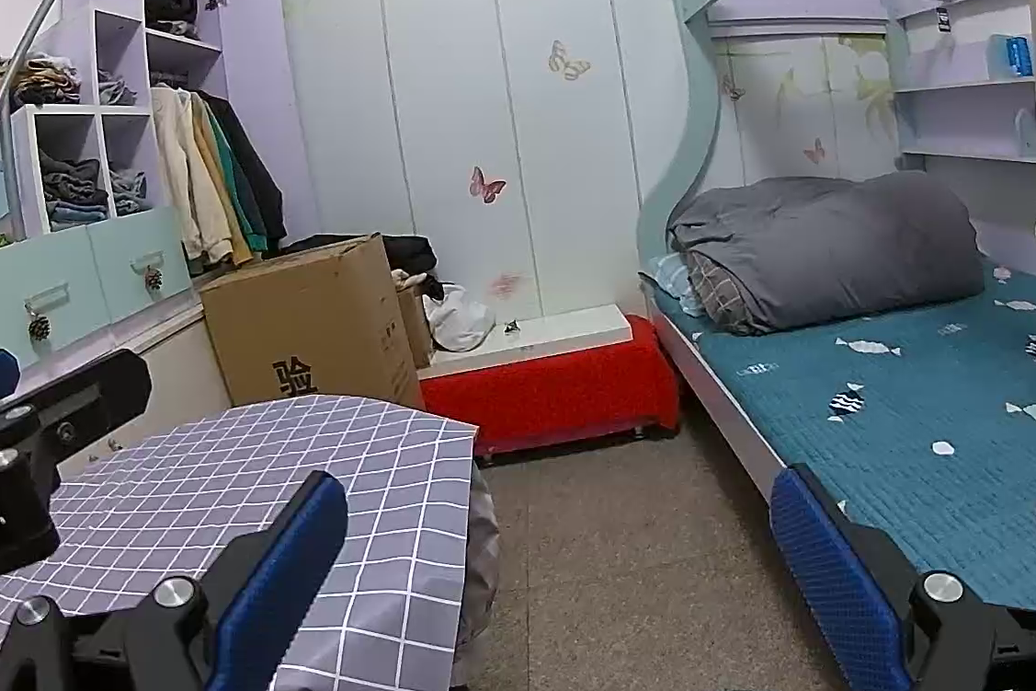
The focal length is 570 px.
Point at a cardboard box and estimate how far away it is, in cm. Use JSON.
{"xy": [410, 299], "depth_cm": 169.9}
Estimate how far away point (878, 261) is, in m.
1.31
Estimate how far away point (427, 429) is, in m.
0.55
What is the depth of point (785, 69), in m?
1.83
